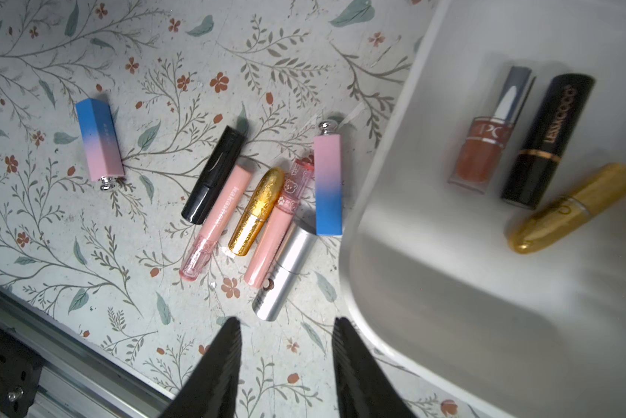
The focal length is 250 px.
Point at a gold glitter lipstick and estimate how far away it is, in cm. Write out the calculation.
Pixel: (265, 196)
Endpoints: (235, 253), (279, 168)
Size in pixels = sqrt((279 - 235)**2 + (253 - 168)**2) = 96 px
True size ~ 7.6 cm
Depth = focal length * true size / size in pixels = 250 * 7.6 / 96 = 19.8 cm
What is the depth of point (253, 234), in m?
0.211
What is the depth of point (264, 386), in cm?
22.2
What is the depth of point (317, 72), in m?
0.208
